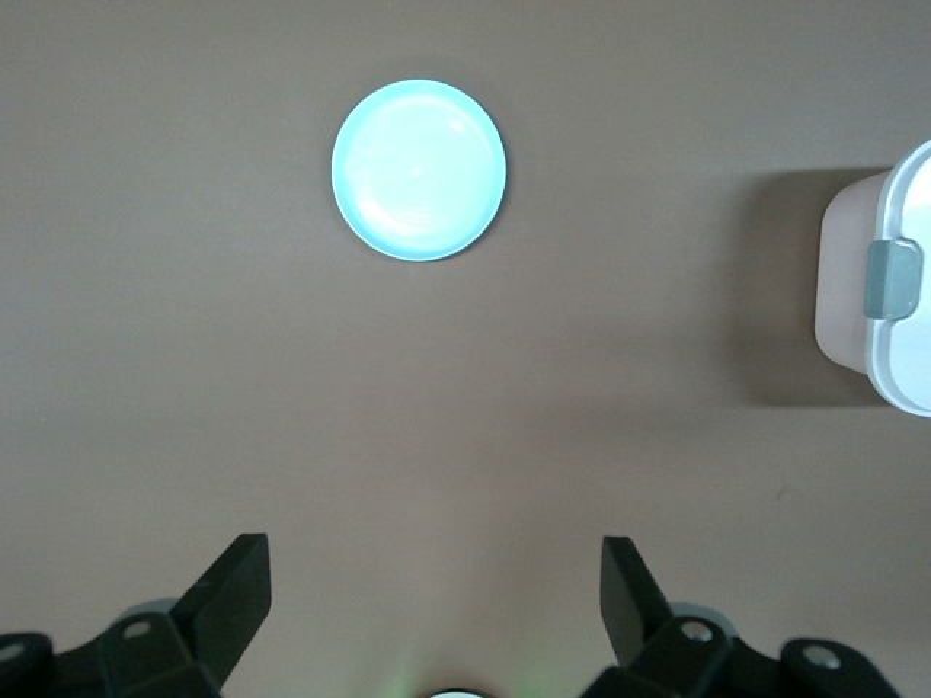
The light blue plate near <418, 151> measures 18.5cm across.
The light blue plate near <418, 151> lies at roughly 60.4cm from the camera.
